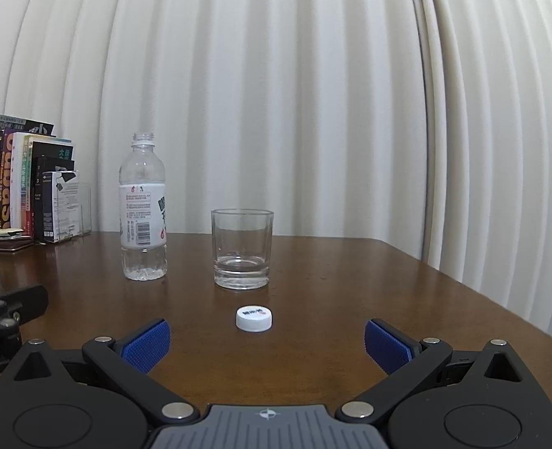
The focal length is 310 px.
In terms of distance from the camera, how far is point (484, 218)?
2.247ft

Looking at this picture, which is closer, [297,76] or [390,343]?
[390,343]

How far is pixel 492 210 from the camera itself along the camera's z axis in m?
0.700

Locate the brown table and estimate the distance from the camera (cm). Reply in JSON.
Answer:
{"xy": [352, 292], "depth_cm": 33.8}

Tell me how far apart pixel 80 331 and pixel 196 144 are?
0.600 m

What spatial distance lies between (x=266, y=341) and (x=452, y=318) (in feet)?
0.609

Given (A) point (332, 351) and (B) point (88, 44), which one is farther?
(B) point (88, 44)

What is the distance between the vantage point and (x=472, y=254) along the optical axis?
0.692 m

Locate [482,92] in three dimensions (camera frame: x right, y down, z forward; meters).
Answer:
(0.560, -0.371, 0.649)

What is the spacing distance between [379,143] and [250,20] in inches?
18.59

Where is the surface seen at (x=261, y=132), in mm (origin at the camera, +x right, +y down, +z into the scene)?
(-34, -227, 740)

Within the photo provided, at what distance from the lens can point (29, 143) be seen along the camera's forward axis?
49.8 cm

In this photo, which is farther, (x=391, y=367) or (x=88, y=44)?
(x=88, y=44)

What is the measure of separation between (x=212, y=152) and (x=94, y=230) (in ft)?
1.245

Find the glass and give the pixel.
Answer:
(242,248)

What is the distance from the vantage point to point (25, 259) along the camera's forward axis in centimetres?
40.8

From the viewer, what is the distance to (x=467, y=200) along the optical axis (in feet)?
2.150

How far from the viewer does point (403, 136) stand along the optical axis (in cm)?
72.0

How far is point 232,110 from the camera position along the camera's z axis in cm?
73.0
